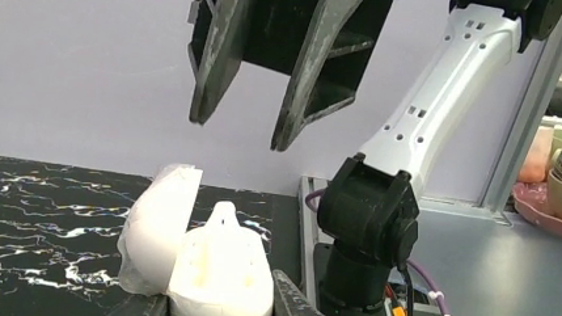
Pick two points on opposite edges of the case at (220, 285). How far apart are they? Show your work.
Actual span ≈ 2.4 cm
Opposite edges: (169, 285), (273, 285)
Span in pixels = 273 - 169 = 104 px
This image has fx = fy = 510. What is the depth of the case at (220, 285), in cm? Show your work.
Depth = focal length * actual span / span in pixels = 510 * 2.4 / 104 = 11.8 cm
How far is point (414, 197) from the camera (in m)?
0.46
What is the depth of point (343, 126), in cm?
78.1
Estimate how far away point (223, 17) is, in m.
0.16
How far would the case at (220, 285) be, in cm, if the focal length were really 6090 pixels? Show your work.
Depth = focal length * actual span / span in pixels = 6090 * 2.4 / 104 = 140.5 cm
